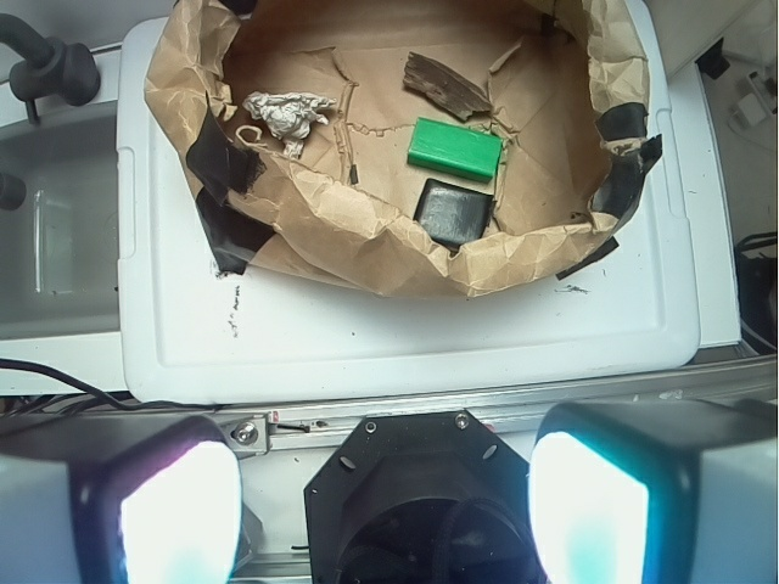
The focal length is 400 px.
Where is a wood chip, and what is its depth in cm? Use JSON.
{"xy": [446, 86], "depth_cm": 27.6}
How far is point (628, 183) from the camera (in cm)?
18.7
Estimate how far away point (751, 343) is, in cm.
28.8
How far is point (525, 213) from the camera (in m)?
0.278
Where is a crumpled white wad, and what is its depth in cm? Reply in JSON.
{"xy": [289, 113], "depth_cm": 26.5}
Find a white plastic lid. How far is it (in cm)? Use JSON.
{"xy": [402, 335], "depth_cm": 28.5}
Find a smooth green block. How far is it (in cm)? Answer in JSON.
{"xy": [455, 149], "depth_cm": 27.1}
